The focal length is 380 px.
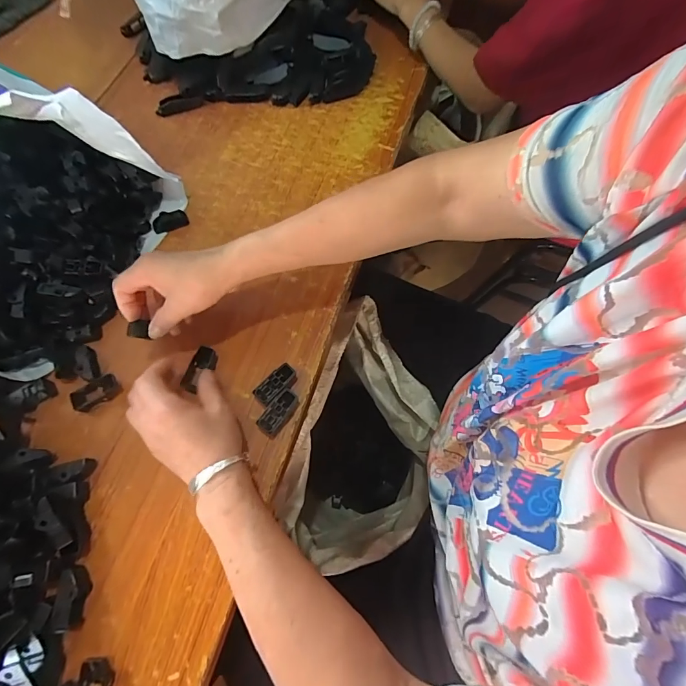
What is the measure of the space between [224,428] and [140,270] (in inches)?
6.96

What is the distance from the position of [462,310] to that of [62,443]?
55.6 centimetres

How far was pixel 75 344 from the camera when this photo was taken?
445mm

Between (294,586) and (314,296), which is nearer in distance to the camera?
(294,586)

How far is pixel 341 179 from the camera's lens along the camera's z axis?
0.543 m

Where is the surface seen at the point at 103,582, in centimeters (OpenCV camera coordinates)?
(-22.9, 22.9, 35.9)

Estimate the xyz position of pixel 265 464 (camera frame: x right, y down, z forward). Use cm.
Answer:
(-8.3, 12.9, 40.2)

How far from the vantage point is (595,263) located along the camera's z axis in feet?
0.843

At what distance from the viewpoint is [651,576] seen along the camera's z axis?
180mm

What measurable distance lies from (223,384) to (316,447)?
0.462 m

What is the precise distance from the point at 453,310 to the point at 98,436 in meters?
0.511

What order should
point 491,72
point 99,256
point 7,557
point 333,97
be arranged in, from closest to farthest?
1. point 7,557
2. point 99,256
3. point 491,72
4. point 333,97

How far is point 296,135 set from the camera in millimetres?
581

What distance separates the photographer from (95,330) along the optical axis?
45.5 cm

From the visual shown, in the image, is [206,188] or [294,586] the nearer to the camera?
[294,586]

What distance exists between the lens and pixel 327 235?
0.359 metres

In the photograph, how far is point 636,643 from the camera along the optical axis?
6.41 inches

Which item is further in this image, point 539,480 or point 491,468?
point 491,468

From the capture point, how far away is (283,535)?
1.060 ft

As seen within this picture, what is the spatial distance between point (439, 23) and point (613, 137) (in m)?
0.519

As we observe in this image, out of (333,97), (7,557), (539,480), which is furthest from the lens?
(333,97)

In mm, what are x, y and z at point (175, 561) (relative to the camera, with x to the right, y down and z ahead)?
(-164, 213, 368)

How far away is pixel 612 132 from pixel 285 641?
1.281ft
